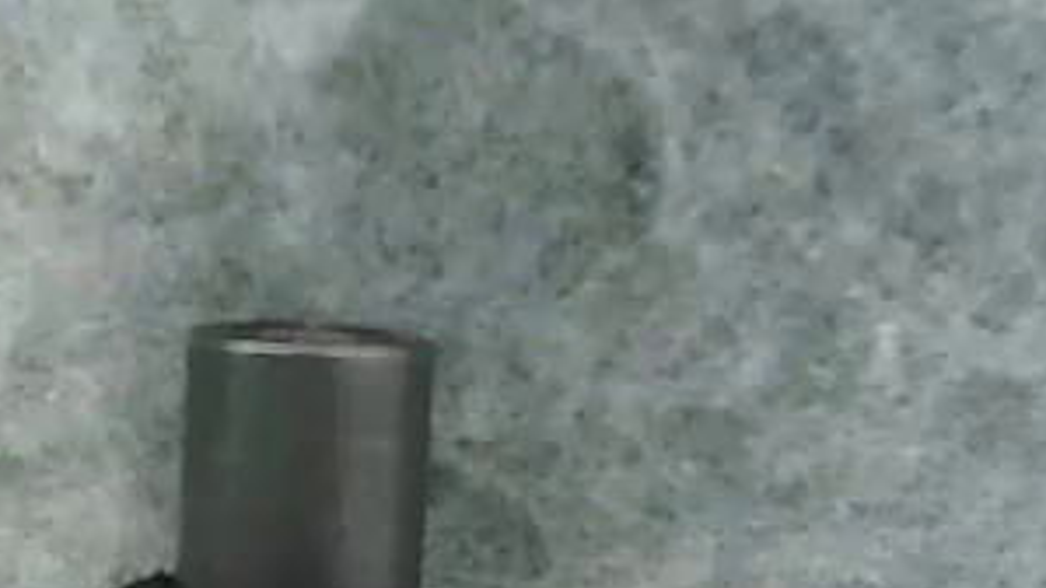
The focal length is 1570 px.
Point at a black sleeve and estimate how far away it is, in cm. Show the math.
Position in the image: (299, 495)
Edges: (177, 563), (418, 578)
Size in pixels = √((418 − 177)² + (578 − 563)²) = 241 px
Physical size ≈ 1.8 cm
Depth = focal length × physical size / size in pixels = 1570 × 1.8 / 241 = 11.7 cm
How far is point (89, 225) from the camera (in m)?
0.129
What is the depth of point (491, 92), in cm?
12.6
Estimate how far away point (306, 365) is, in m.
0.114
